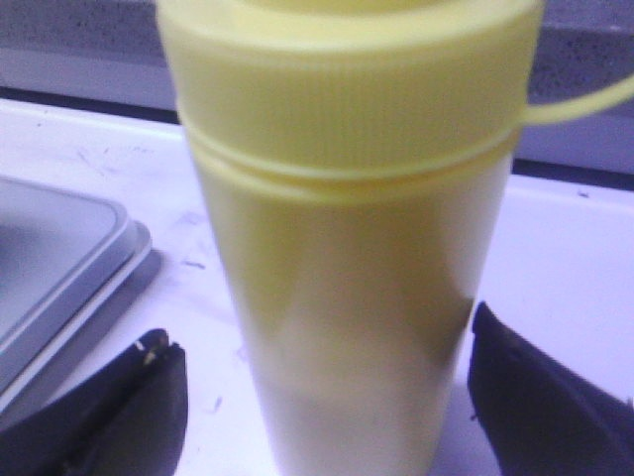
[request] Work out how far the gripper fingertips are from the scale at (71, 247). Measure in cm.
[reply] Around 16.0 centimeters
